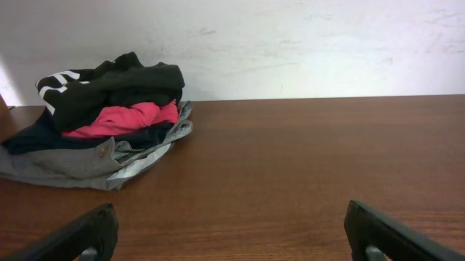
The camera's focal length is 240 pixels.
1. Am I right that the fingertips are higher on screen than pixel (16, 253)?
yes
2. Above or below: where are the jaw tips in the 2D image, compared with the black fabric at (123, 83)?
below
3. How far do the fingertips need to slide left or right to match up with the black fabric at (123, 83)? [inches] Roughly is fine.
left by 7 inches
